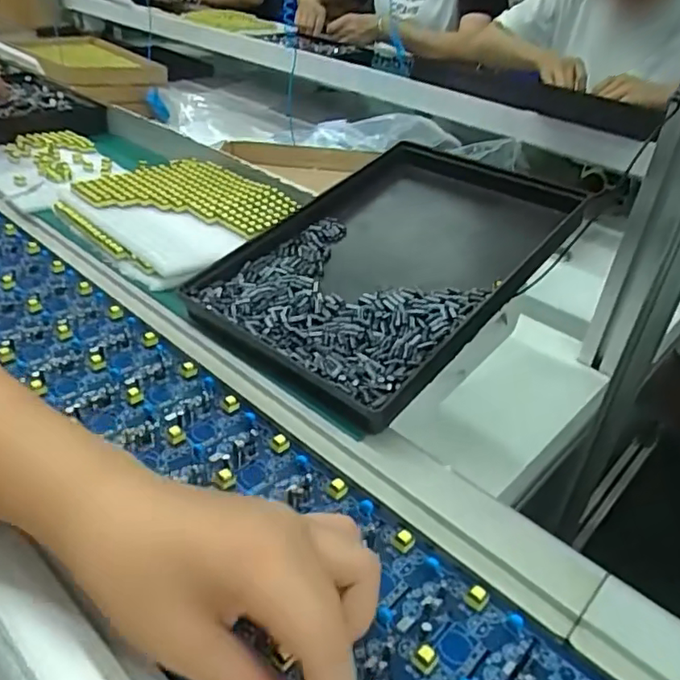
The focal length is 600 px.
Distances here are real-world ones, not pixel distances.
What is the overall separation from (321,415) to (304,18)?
1.24 m

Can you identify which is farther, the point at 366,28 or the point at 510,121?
the point at 366,28

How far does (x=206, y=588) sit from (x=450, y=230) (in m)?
0.37

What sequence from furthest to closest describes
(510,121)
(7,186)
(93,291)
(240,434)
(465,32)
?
1. (465,32)
2. (510,121)
3. (7,186)
4. (93,291)
5. (240,434)

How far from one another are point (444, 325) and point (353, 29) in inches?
42.58

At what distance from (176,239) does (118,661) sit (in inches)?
13.97

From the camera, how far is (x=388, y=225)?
1.734 ft

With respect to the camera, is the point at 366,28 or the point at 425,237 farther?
the point at 366,28

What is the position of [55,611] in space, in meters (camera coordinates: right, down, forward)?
(-0.129, 0.123, 0.273)

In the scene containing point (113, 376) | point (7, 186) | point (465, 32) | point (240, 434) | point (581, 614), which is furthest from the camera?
point (465, 32)

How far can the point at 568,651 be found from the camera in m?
0.28

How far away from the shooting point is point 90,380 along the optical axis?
424mm

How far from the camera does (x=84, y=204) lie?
566 millimetres

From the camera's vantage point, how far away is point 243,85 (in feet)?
4.78

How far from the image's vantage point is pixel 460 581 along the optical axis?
31.1 cm

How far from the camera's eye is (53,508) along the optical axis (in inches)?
10.00

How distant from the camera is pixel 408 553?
1.054 ft

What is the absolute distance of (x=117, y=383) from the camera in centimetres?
42.1

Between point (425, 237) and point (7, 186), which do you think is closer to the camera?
point (425, 237)

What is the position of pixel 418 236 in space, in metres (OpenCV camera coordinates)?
(0.067, -0.088, 0.511)

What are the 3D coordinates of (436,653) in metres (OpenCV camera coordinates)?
(0.044, 0.143, 0.274)

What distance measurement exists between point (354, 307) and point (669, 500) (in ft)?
4.12

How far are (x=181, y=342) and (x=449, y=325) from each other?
0.657 ft
